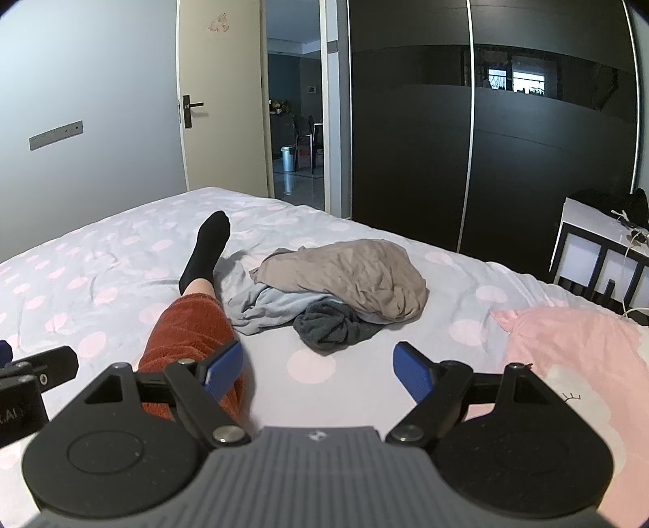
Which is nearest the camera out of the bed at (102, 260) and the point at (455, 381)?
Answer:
point at (455, 381)
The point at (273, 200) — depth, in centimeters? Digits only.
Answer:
124.1
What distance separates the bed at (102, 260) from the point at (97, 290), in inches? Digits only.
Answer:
8.1
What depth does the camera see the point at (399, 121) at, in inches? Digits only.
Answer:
65.3
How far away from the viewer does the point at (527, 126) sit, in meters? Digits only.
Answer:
1.114
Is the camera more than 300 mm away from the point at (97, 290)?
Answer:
yes
